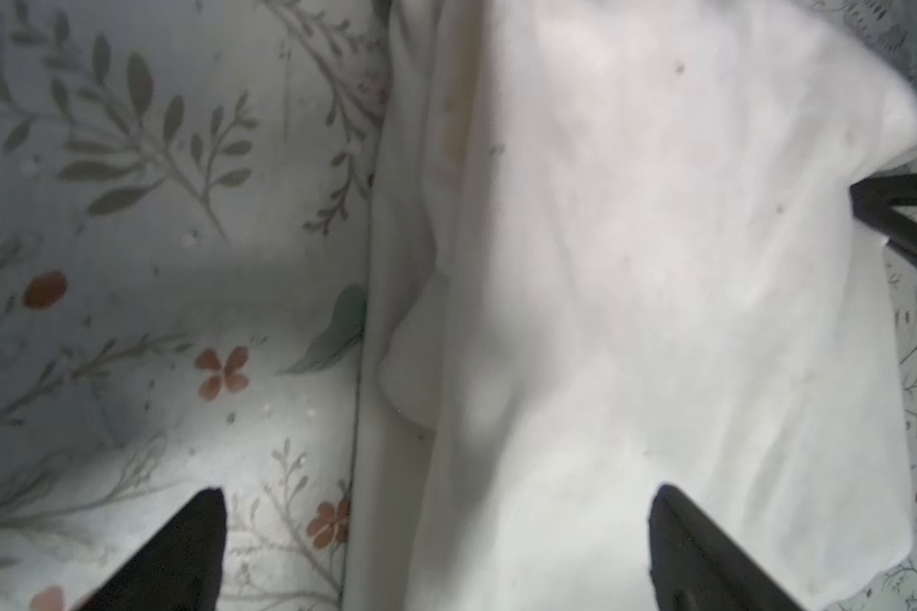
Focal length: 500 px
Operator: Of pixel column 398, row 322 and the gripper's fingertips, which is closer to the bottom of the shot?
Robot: The gripper's fingertips are closer to the bottom edge than pixel column 398, row 322.
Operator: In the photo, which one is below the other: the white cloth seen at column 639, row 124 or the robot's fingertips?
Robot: The robot's fingertips appear below the white cloth seen at column 639, row 124 in the photo.
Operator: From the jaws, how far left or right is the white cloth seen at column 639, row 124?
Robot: For the white cloth seen at column 639, row 124: 5.6 centimeters to the right.
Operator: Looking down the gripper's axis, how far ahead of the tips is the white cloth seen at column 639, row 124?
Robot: I'd say 6.9 centimeters.
